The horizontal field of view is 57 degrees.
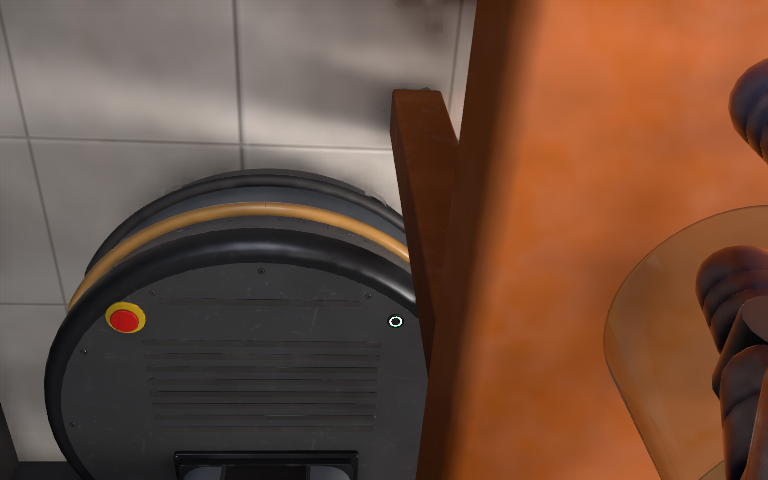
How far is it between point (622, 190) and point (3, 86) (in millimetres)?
963

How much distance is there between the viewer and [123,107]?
1.00 m

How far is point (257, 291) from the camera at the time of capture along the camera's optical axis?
0.86 m

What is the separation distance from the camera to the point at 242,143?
1.04 metres

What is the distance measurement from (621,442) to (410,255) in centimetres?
44.9

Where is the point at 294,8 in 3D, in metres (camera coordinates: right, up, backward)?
(-0.118, 0.305, -0.940)

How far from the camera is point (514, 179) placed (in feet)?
0.79

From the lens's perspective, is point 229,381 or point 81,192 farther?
point 81,192

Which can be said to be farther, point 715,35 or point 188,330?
point 188,330

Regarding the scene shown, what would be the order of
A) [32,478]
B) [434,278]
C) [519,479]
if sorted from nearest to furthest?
[519,479]
[434,278]
[32,478]

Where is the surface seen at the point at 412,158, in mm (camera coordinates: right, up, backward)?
(33, 93, -819)

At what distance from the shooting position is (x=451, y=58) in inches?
38.94

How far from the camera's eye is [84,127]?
1012mm

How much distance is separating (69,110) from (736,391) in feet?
3.36

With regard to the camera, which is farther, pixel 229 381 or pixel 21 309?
pixel 21 309

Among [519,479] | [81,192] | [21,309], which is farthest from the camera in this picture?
[21,309]

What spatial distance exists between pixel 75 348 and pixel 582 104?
0.82 metres

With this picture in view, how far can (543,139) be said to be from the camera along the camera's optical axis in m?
0.23

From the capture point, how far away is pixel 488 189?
0.25 meters

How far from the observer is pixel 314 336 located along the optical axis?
0.91 m

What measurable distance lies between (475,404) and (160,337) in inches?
26.62

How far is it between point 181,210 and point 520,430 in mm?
731

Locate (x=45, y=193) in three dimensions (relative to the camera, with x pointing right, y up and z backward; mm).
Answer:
(-504, 69, -1065)
